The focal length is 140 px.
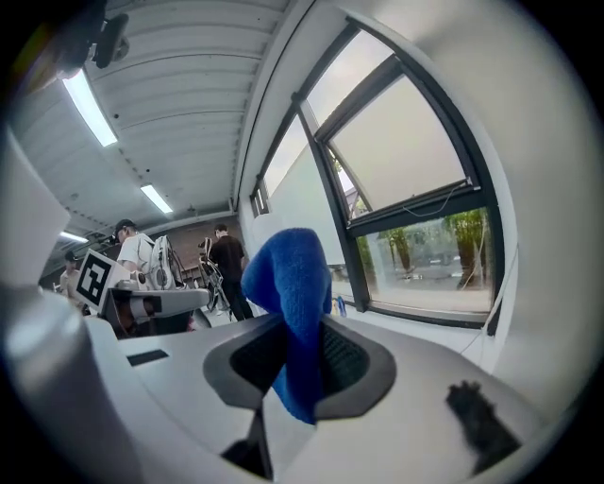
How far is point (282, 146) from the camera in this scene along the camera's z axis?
172.1 cm

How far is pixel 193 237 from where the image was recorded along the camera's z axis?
337.9 cm

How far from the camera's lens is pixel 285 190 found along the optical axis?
6.296ft

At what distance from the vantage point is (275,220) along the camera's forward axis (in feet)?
3.19

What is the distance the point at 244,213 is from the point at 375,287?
3.25 meters

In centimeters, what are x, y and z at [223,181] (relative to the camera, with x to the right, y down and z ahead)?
(-181.5, -137.1, 281.4)

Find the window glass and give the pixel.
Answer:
(424, 250)

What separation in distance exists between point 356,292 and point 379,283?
0.756 ft

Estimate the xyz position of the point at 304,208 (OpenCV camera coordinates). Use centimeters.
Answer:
(0.6, -40.4, 163.9)

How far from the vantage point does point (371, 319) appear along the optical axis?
939mm

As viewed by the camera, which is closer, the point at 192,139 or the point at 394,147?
the point at 394,147

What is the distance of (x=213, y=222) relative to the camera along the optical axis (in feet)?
12.15

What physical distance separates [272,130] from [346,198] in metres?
1.45

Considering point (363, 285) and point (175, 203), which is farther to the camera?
point (175, 203)

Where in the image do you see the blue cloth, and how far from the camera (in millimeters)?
[291,278], 93 millimeters

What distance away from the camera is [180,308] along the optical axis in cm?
13.4

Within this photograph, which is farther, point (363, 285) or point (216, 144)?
point (216, 144)

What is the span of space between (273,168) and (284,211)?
750 millimetres

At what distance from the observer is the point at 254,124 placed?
1.47 meters
